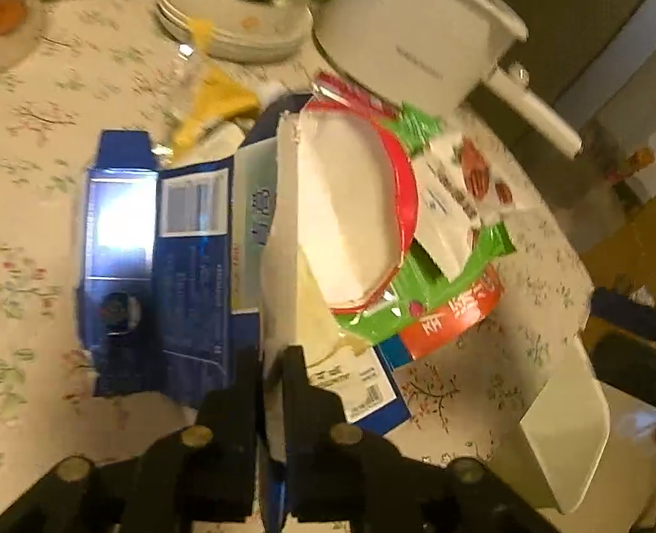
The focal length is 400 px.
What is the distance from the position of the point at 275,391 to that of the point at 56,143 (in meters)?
0.24

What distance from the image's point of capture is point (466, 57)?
371 mm

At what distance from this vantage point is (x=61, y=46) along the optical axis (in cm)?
26.5

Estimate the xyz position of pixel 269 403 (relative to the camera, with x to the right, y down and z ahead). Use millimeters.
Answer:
(-16, 40, 110)

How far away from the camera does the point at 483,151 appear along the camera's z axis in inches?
20.23

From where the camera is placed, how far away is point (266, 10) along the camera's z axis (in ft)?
1.00

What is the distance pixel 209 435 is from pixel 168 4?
0.38m

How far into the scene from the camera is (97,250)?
0.15 meters

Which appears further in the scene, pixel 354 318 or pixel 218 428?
pixel 354 318

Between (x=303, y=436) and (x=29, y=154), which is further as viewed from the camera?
(x=29, y=154)

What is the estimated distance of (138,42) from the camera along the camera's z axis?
0.31 meters

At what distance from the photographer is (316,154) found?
0.666 feet

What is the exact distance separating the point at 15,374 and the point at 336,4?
46.5cm

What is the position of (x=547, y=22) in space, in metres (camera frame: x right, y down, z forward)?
(0.418, -0.428, 0.537)

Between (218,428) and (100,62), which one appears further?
(100,62)

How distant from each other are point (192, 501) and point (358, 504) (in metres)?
0.03

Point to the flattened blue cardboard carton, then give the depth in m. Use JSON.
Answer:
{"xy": [184, 267], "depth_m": 0.156}

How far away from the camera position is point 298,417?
86 mm
